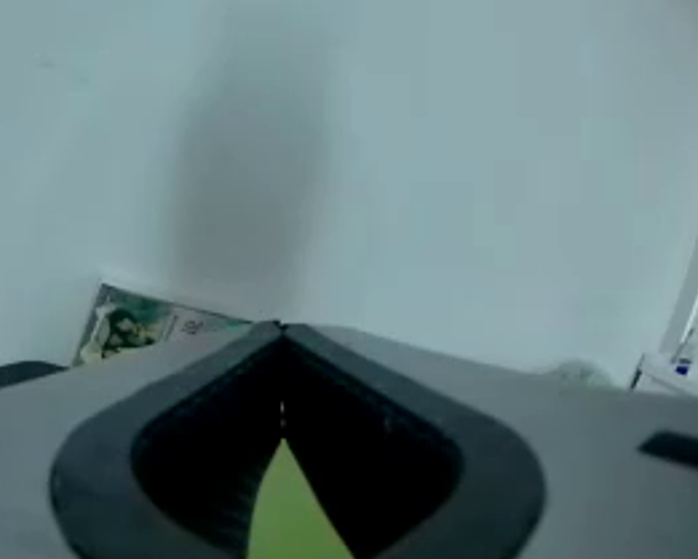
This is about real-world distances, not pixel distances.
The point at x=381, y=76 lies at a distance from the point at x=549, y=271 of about 67 cm.
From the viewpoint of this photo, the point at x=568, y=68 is 79 cm away.
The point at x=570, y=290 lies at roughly 107 cm from the camera.
